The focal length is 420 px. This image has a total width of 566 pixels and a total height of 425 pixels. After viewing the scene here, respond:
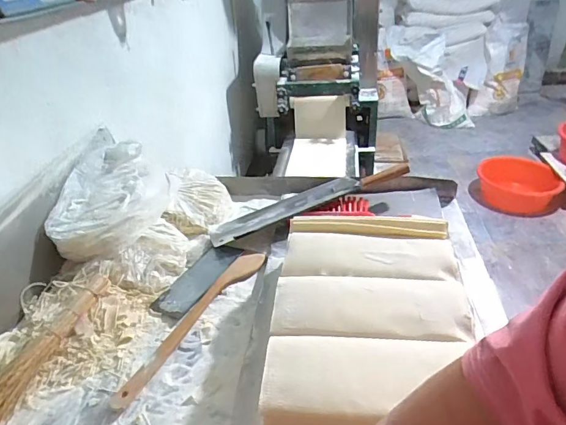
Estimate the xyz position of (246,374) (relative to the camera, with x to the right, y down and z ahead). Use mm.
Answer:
(-53, 236, 612)

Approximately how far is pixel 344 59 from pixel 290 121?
1.412 feet

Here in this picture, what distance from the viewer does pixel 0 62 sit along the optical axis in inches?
27.33

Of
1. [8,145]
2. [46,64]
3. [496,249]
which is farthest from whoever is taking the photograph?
[496,249]

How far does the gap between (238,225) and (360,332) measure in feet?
1.464

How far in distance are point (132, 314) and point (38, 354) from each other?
0.489 ft

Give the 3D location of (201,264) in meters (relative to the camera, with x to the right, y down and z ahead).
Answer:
(-0.162, 0.104, 0.836)

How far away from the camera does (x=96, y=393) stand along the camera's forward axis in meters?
0.612

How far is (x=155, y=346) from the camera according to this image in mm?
679

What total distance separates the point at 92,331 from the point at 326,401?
43.0 centimetres

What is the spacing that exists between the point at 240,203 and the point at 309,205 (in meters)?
0.197

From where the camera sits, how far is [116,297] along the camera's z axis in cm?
73.4

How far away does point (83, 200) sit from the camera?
842 millimetres

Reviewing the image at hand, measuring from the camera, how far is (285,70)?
217.4 centimetres

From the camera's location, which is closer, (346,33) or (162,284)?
(162,284)

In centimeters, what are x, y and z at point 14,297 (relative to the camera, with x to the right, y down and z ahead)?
(-45.3, 14.3, 70.8)

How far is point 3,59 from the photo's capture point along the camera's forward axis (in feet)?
2.294

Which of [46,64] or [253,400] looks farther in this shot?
[46,64]

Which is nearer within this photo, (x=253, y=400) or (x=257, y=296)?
(x=253, y=400)

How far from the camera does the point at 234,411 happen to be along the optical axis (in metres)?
0.567

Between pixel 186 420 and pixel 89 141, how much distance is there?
2.070 ft

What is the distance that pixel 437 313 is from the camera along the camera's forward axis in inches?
21.17

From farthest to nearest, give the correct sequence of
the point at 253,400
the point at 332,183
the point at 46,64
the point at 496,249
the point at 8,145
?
the point at 496,249
the point at 332,183
the point at 46,64
the point at 8,145
the point at 253,400
